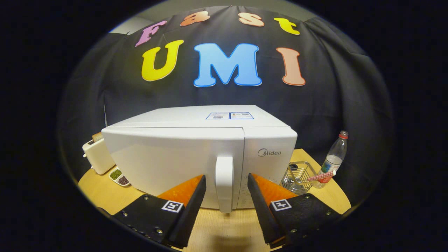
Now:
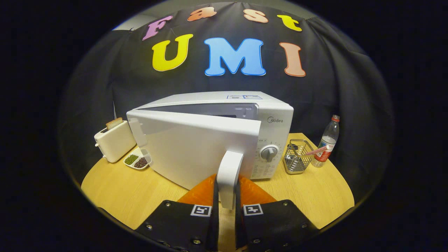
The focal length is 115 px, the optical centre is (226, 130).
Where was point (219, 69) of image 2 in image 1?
[210, 79]
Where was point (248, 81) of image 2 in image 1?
[242, 92]
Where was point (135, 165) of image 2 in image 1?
[119, 181]
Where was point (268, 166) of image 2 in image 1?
hidden
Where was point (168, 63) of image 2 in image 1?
[156, 72]
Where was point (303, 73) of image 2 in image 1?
[302, 82]
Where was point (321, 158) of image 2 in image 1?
[324, 179]
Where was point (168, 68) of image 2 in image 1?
[156, 77]
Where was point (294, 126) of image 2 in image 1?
hidden
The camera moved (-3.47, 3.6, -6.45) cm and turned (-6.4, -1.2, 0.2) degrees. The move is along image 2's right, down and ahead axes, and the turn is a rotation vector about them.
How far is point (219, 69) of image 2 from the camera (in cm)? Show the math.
In image 1: (210, 79)
Lens distortion: too large to triangulate
Depth ≈ 54.7 cm
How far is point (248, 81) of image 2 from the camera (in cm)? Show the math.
In image 1: (242, 92)
Lens distortion: too large to triangulate
Depth ≈ 56.5 cm
